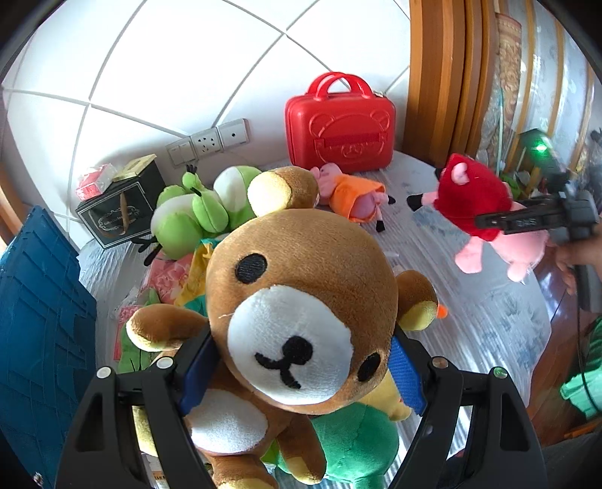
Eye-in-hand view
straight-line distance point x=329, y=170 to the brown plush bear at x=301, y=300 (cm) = 52
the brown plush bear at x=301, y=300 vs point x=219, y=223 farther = point x=219, y=223
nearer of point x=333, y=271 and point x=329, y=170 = point x=333, y=271
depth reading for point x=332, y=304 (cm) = 8
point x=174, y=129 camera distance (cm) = 53
